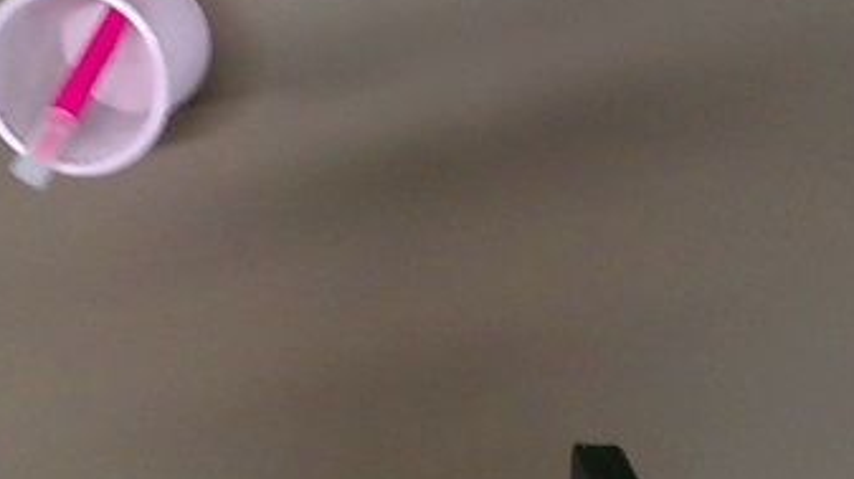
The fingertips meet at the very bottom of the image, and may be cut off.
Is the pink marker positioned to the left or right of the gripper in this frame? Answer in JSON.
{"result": "left"}
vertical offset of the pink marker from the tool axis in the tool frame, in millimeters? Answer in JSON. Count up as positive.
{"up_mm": 22}
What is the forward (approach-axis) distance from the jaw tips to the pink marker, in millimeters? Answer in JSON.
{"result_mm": 284}
